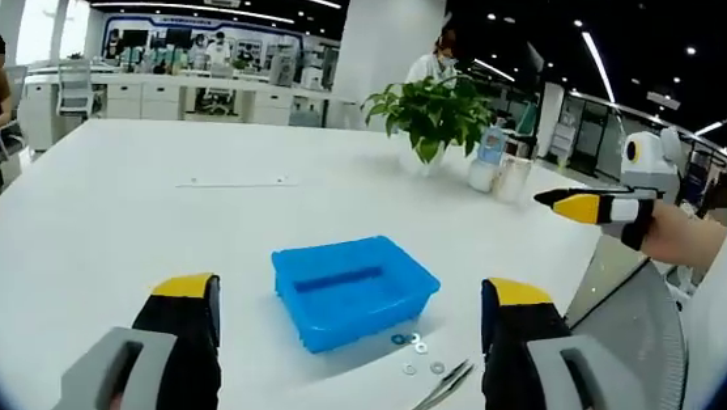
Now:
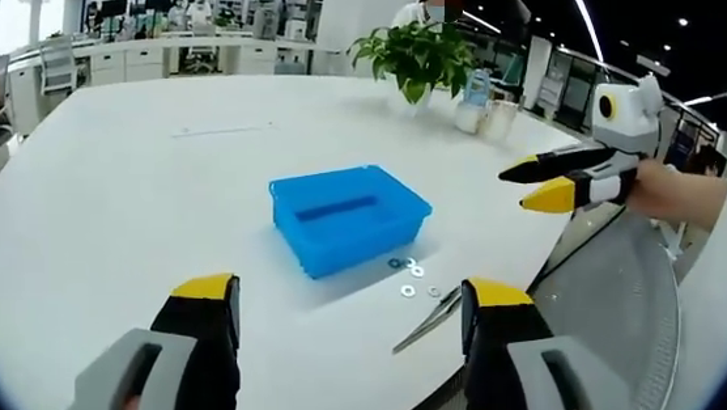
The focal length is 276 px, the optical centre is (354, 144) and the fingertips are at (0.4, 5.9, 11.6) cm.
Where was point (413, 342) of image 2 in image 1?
out of view
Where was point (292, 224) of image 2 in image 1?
[293, 296]
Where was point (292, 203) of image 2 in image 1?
[294, 275]
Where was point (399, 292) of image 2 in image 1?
[400, 369]
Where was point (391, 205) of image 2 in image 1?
[397, 278]
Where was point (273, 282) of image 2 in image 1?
[271, 353]
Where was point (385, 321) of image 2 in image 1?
[383, 398]
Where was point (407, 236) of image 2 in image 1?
[412, 311]
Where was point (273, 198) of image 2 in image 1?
[276, 269]
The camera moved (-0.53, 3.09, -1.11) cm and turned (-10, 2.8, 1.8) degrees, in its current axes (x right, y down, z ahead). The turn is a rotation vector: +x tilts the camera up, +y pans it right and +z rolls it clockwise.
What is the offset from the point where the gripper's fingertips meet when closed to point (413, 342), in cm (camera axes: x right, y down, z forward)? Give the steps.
Match in image 1: out of view, so can't triangulate
Estimated depth ≈ 20.1 cm
Right of the camera ≈ 5.4 cm
Down from the camera ≈ 18.1 cm
Offset = (right, down, depth) − fingertips = (5.4, 18.1, 20.1) − (0.4, 5.9, 11.6) = (5.0, 12.2, 8.5) cm
Between the fingers? no
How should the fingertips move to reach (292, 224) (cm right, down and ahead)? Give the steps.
Match in image 1: (293, 296)
Lens distortion: too large to triangulate
Estimated depth ≈ 25.8 cm
Right of the camera ≈ -6.1 cm
Down from the camera ≈ 7.8 cm
Offset = (right, down, depth) − fingertips = (-6.1, 7.8, 25.8) − (0.4, 5.9, 11.6) = (-6.5, 1.9, 14.2) cm
Between the fingers? no
